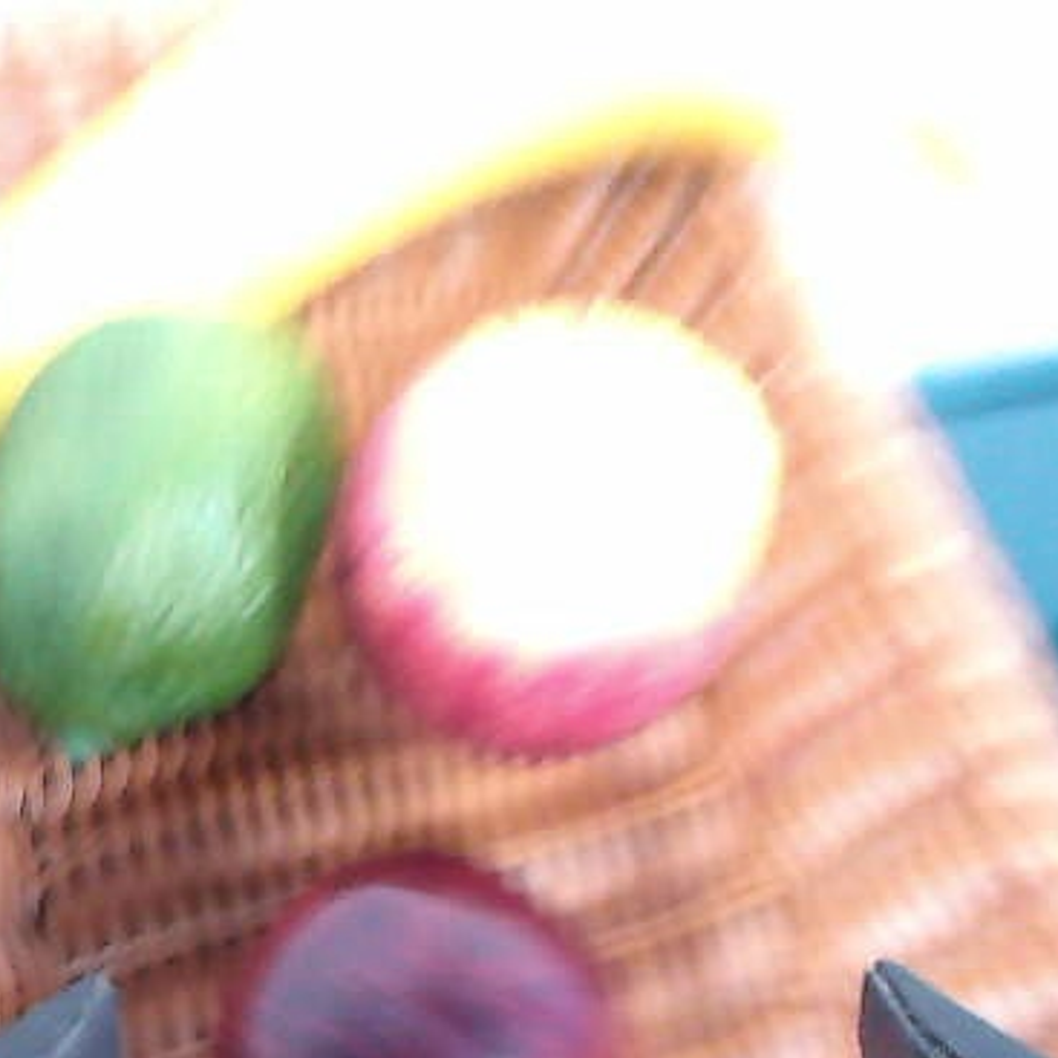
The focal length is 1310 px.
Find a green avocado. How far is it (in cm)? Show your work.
Position in the image: (162, 468)
Endpoints: (155, 318), (155, 727)
Size in the image = 727 − 318 = 409 px
Real size ≈ 6.8 cm
Distance from the camera = focal length × real size ÷ size in the image = 1310 × 6.8 ÷ 409 = 21.8 cm
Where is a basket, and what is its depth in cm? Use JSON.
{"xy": [886, 785], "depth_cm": 22.5}
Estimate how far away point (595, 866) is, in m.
0.246
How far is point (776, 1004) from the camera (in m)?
0.240
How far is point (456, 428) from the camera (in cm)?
20.3
